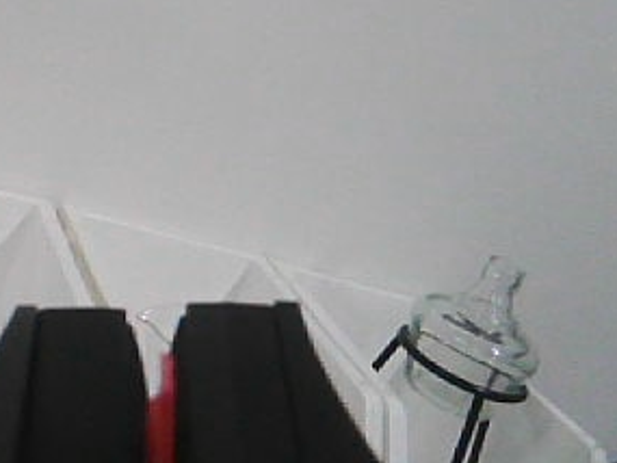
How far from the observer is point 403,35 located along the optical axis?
738mm

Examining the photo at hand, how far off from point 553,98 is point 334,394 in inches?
28.95

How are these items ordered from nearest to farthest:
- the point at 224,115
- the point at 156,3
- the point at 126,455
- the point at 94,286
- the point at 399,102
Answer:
the point at 126,455 → the point at 94,286 → the point at 156,3 → the point at 224,115 → the point at 399,102

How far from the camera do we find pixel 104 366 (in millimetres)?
104

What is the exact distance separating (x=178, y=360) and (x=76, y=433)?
0.014m

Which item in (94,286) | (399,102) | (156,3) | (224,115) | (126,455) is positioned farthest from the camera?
(399,102)

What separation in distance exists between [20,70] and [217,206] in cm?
17.1

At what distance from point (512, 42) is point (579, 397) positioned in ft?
1.049

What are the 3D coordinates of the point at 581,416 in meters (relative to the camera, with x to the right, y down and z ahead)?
(0.219, 0.148, 0.947)

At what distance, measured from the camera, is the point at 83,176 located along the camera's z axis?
27.04 inches

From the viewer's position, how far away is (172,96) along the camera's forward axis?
688 mm

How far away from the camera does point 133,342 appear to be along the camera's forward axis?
0.110 m

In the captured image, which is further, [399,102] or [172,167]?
[399,102]

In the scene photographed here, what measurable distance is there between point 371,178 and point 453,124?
0.233ft

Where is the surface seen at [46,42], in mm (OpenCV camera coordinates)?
(-161, -116, 640)

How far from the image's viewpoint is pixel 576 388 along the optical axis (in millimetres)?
932

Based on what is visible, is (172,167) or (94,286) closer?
(94,286)

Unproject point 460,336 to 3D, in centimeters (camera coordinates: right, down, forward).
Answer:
(8.6, 5.9, 65.2)

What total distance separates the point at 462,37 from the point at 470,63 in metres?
0.022

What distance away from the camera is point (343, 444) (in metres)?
0.095

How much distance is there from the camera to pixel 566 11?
0.781m

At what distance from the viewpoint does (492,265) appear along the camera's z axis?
670 mm

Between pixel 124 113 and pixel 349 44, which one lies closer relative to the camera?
pixel 124 113
